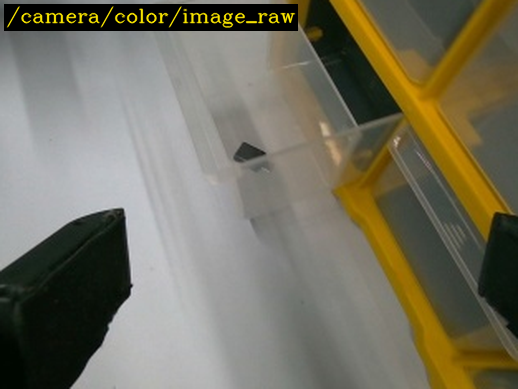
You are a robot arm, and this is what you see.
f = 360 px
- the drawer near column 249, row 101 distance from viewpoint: 0.307 m
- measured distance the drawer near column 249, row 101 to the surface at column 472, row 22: 0.199 m
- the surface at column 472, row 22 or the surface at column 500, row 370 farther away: the surface at column 500, row 370
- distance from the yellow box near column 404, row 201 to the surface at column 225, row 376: 0.154 m
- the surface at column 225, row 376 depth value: 0.223 m
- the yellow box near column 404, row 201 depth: 0.215 m
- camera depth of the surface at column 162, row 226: 0.260 m
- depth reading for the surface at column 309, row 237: 0.262 m
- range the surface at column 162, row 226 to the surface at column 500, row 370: 0.219 m
